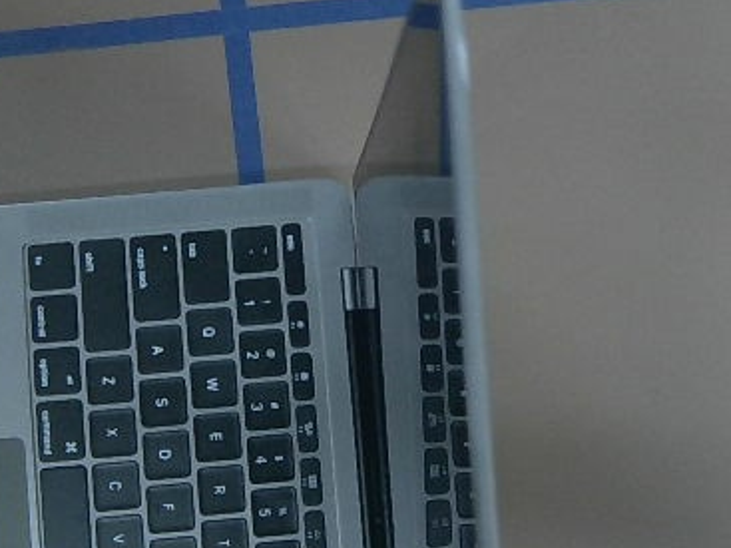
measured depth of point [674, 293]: 0.348 meters
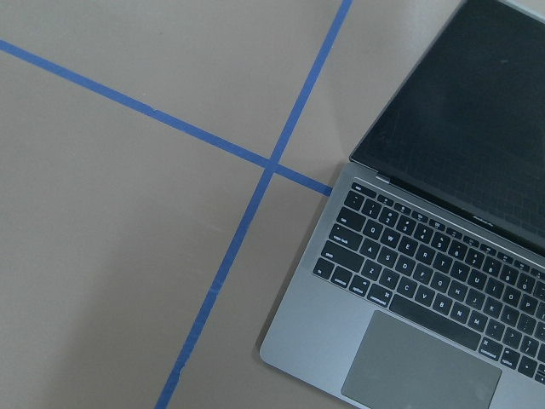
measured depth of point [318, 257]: 0.393 meters
